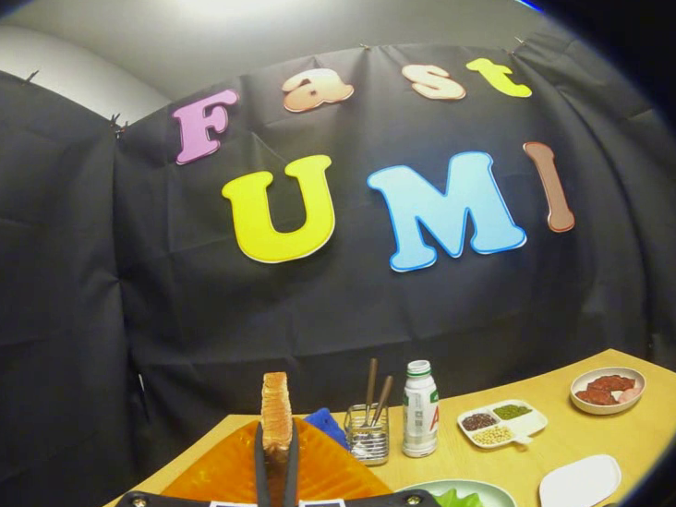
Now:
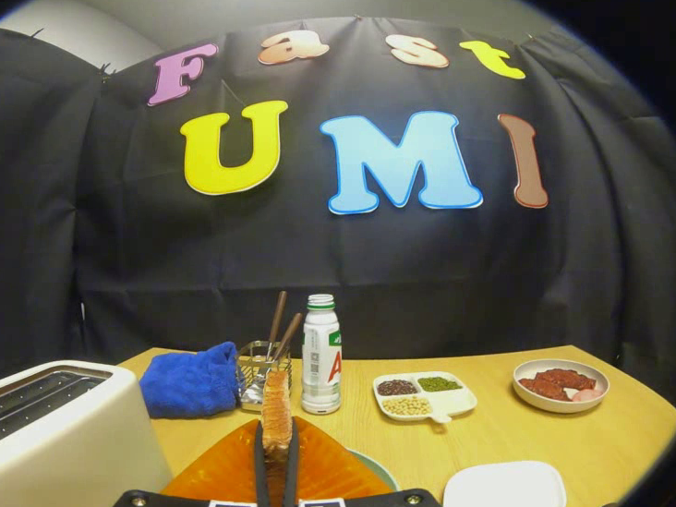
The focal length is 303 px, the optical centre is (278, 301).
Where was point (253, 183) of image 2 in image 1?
[313, 248]
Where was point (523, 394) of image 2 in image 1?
[581, 406]
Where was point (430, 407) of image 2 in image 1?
[512, 433]
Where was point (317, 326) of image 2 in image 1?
[419, 390]
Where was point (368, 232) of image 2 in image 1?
[430, 285]
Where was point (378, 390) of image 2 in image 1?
[464, 426]
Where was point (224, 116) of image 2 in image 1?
[267, 176]
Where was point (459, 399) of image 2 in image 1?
[532, 421]
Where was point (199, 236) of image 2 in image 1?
[265, 304]
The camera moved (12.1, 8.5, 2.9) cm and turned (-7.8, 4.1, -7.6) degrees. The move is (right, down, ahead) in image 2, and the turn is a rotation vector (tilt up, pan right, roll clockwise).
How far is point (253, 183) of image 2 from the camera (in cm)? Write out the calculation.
In image 1: (313, 248)
Lens distortion: too large to triangulate
Depth ≈ 68.8 cm
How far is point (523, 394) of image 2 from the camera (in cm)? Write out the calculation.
In image 1: (581, 406)
Lens distortion: too large to triangulate
Depth ≈ 35.2 cm
